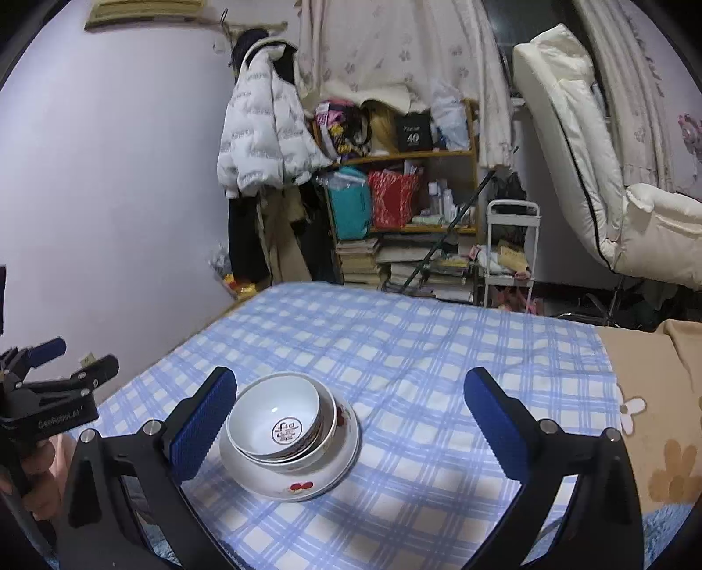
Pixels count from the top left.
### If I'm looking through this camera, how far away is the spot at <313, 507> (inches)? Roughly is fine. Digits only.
9

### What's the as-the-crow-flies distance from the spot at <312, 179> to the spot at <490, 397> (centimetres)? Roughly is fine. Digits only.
121

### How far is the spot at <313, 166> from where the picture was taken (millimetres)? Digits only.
1085

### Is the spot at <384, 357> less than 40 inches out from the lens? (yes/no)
Yes

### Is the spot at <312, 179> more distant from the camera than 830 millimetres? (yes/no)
Yes

